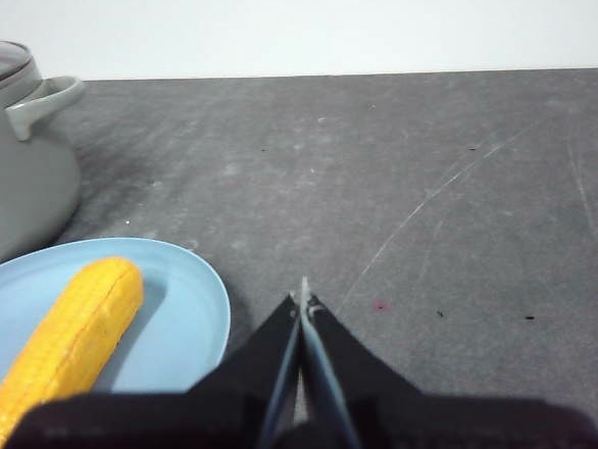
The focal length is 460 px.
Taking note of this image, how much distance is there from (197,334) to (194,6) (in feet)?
1.960

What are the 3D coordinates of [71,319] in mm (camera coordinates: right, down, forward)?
(-122, 52, 252)

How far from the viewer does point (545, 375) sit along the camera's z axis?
25.1 cm

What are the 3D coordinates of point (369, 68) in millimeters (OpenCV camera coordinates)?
(113, -249, 732)

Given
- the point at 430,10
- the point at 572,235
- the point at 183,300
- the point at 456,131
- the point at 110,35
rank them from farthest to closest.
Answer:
the point at 110,35 > the point at 430,10 > the point at 456,131 > the point at 572,235 > the point at 183,300

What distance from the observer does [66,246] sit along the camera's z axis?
338 millimetres

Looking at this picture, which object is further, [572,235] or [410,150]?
[410,150]

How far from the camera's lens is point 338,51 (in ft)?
2.373

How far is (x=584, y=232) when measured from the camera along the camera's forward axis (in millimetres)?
353

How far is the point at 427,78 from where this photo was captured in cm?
70.5

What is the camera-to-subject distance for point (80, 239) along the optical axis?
1.284 ft

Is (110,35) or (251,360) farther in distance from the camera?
(110,35)

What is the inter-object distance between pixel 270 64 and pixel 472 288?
560 mm

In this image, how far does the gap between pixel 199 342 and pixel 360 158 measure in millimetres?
281

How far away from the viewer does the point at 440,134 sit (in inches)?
20.62

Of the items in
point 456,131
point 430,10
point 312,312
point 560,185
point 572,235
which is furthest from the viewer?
point 430,10

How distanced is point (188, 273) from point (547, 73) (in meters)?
0.629

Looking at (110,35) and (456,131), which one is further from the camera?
(110,35)

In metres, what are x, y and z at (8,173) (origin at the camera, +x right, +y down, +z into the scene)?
(-0.198, -0.035, 0.316)

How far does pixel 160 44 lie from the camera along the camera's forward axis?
75.5 centimetres

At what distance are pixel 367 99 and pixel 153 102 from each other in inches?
12.42

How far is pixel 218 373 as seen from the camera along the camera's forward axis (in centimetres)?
8.5

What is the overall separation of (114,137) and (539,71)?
618 millimetres
